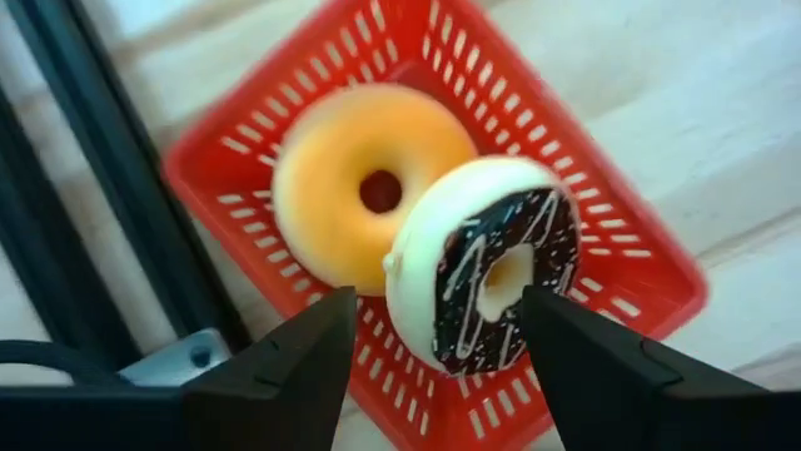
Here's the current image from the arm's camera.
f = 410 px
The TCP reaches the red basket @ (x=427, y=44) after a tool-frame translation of 0.1 cm left, 6.9 cm up and 8.0 cm forward.
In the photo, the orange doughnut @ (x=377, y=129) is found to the left of the gripper.
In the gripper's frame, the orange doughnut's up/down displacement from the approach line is 3.9 cm up.
